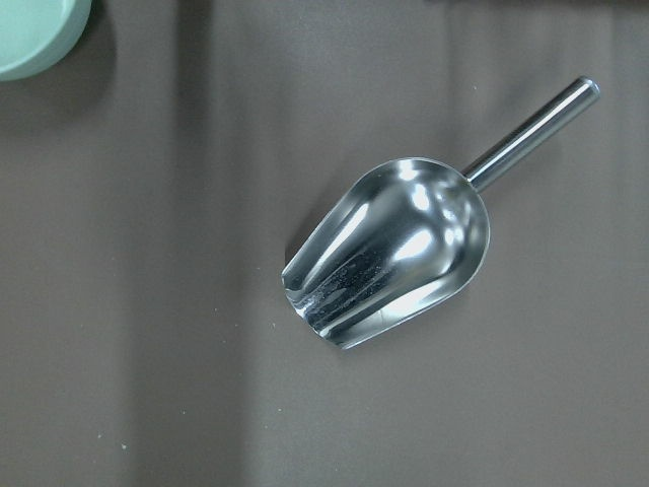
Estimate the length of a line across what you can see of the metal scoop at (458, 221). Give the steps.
Physical span: about 7.8 cm
Edges: (423, 157), (481, 263)
Span in pixels = sqrt((481 - 423)^2 + (263 - 157)^2) = 121 px
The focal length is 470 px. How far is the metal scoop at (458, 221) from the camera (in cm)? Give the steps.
Distance from the camera = focal length * physical span / span in pixels = 470 * 7.8 / 121 = 30.3 cm
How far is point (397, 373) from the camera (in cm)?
34.7
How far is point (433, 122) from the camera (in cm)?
34.1
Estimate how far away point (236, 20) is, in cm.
33.6
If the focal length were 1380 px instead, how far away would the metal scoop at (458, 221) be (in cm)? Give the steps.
Distance from the camera = focal length * physical span / span in pixels = 1380 * 7.8 / 121 = 89.0 cm
